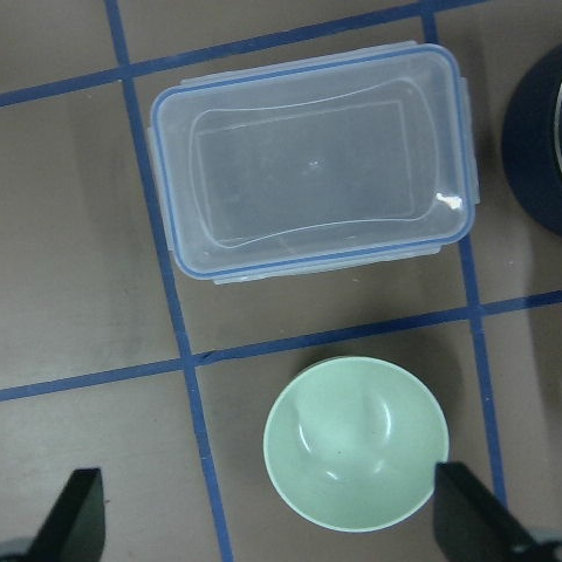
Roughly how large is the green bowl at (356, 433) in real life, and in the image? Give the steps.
Actual size: about 13.5 cm
Edges: (264, 444), (447, 444)
Size in the image = 447 - 264 = 183 px
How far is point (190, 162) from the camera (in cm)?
36.9
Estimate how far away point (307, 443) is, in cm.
45.4
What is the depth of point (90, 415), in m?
0.47
